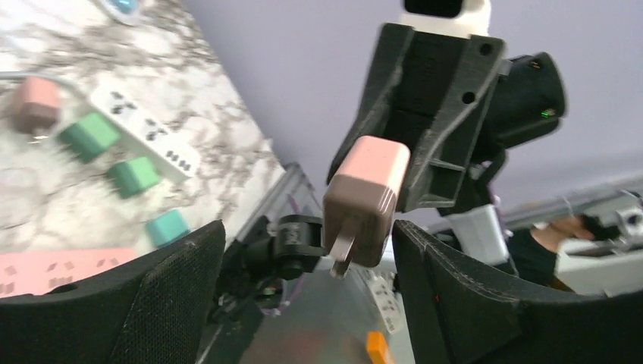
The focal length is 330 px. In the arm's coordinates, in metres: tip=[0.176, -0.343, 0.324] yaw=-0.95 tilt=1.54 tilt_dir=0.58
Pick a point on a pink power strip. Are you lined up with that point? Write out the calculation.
Pink power strip: pixel (34, 271)
Spot straight below the gripper: (308, 226)
Offset right in the image ≈ -0.010 m
Offset up in the image ≈ 0.039 m, ignoring height (the point only appears below the landing spot because of the viewpoint)
Image right, in the arm's axes = (cos(yaw), sin(yaw)) = (cos(-0.95), sin(-0.95)) = (0.582, -0.813)
Image up, in the arm's axes = (-sin(yaw), cos(yaw)) = (0.813, 0.582)
Move = offset right · image right + offset up · image up = -0.010 · (0.582, -0.813) + 0.039 · (0.813, 0.582) = (0.026, 0.031) m
New position = tip + move = (0.176, -0.343) + (0.026, 0.031) = (0.202, -0.312) m
Length of the move = √(0.026² + 0.031²) = 0.040 m
Lined up (within 0.02 m)? 0.040 ≥ 0.02, so no
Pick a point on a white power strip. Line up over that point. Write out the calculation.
White power strip: pixel (152, 140)
Spot straight below the gripper: (308, 226)
Offset right in the image ≈ 0.035 m, ignoring height (the point only appears left of the landing spot because of the viewpoint)
Offset up in the image ≈ 0.236 m
Image right, in the arm's axes = (cos(yaw), sin(yaw)) = (cos(-0.95), sin(-0.95)) = (0.582, -0.813)
Image up, in the arm's axes = (-sin(yaw), cos(yaw)) = (0.813, 0.582)
Move = offset right · image right + offset up · image up = 0.035 · (0.582, -0.813) + 0.236 · (0.813, 0.582) = (0.212, 0.109) m
New position = tip + move = (0.176, -0.343) + (0.212, 0.109) = (0.388, -0.234) m
Length of the move = √(0.212² + 0.109²) = 0.238 m
Lined up before the move (within 0.02 m)? 0.238 ≥ 0.02, so no
